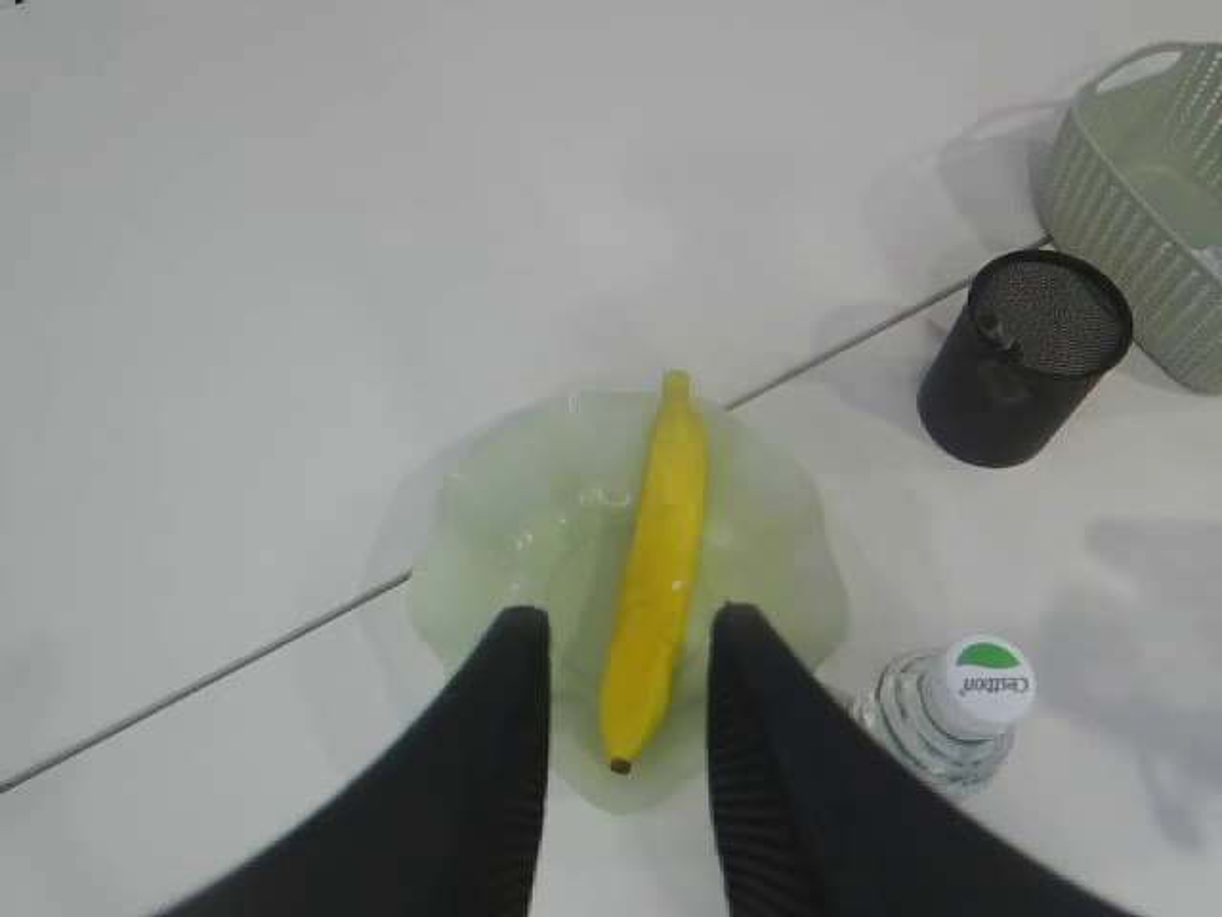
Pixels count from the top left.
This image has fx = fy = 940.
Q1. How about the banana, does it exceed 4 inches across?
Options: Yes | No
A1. No

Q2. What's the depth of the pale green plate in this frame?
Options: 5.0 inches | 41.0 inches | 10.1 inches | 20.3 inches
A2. 20.3 inches

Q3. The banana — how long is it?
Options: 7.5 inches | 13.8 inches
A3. 7.5 inches

